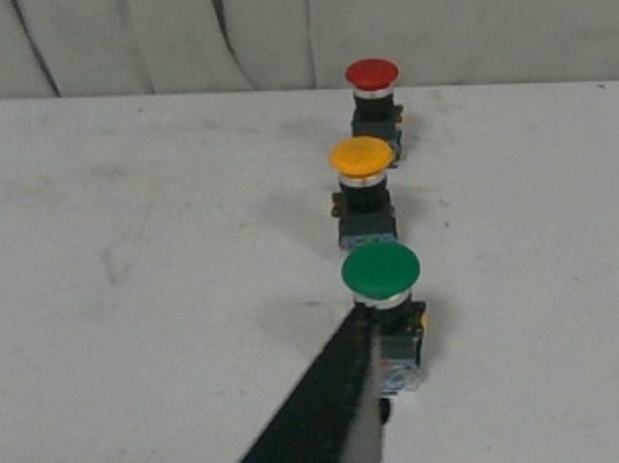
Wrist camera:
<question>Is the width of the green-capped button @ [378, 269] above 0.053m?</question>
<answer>No.</answer>
